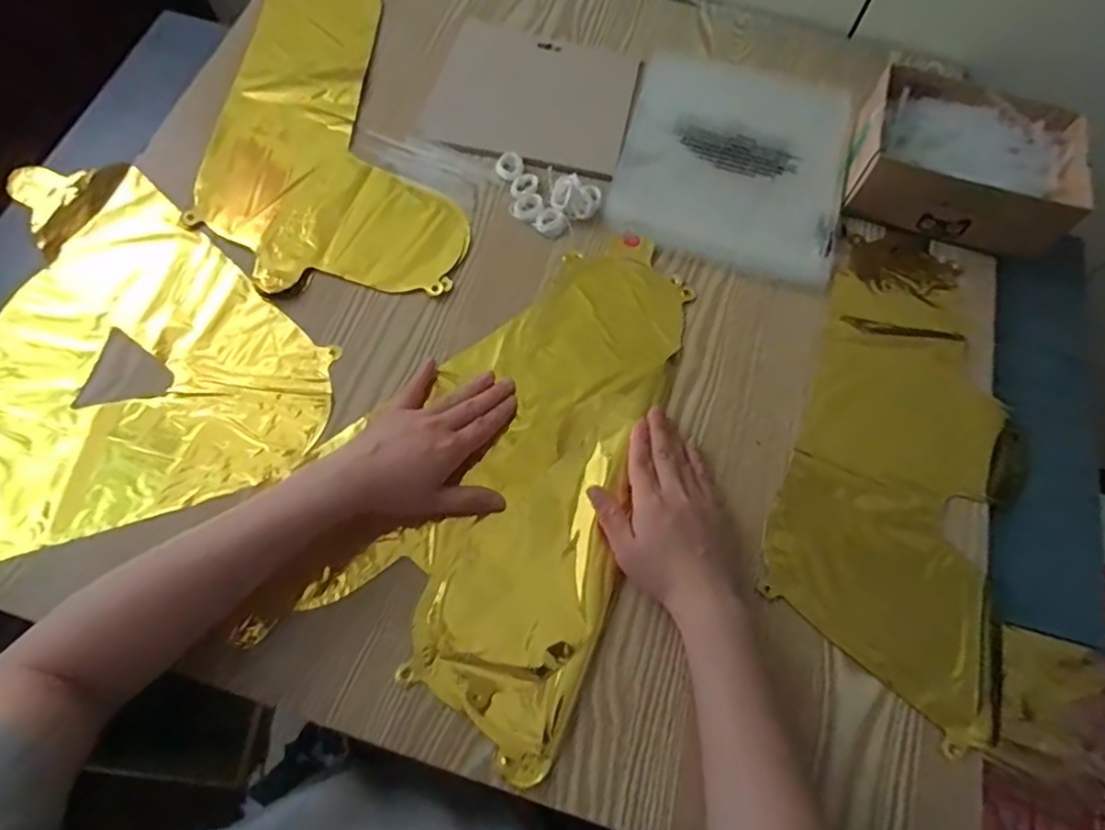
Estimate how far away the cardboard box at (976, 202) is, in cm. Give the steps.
Opposite edges: (853, 133), (1093, 199)
Real size ≈ 23.0 cm
Size in pixels = √((1093 - 853)² + (199 - 133)²) = 249 px
Focal length ≈ 600 px
Depth = focal length · real size / size in pixels = 600 · 23.0 / 249 = 55.4 cm
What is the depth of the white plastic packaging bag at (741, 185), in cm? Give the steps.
Opposite edges: (622, 145), (841, 198)
Real size ≈ 21.9 cm
Size in pixels = √((841 - 622)² + (198 - 145)²) = 225 px
Depth = focal length · real size / size in pixels = 600 · 21.9 / 225 = 58.4 cm
